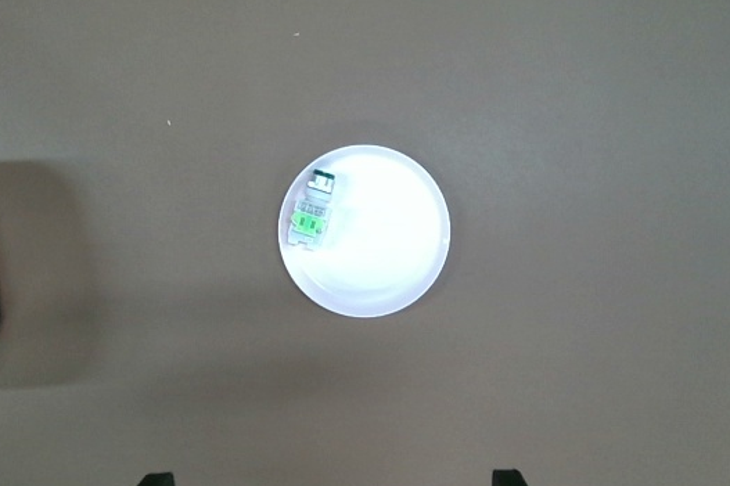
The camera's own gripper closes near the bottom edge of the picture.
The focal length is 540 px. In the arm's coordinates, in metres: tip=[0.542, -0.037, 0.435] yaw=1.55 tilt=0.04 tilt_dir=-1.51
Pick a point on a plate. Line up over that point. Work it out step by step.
Plate: pixel (381, 255)
Where the gripper would land: (373, 292)
Error right in the image ~ 0.010 m
Error up in the image ~ 0.041 m
Image right, in the arm's axes = (cos(yaw), sin(yaw)) = (cos(1.55), sin(1.55)) = (0.021, 1.000)
Image up, in the arm's axes = (-sin(yaw), cos(yaw)) = (-1.000, 0.021)
Move = error right * image right + error up * image up = 0.010 * (0.021, 1.000) + 0.041 * (-1.000, 0.021) = (-0.041, 0.011) m
New position = tip + move = (0.542, -0.037) + (-0.041, 0.011) = (0.501, -0.026) m
Distance to move = sqrt((-0.041)**2 + 0.011**2) = 0.042 m
Lined up already (within 0.02 m)? 0.042 >= 0.02, so no
